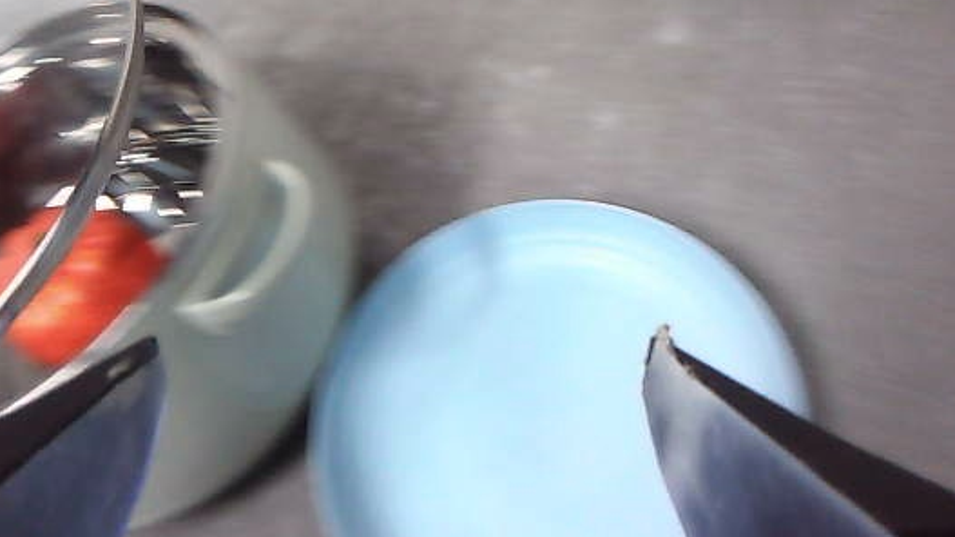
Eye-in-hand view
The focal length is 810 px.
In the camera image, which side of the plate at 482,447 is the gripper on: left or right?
left
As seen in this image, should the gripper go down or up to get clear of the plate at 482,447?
up
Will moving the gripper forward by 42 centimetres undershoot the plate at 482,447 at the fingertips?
No
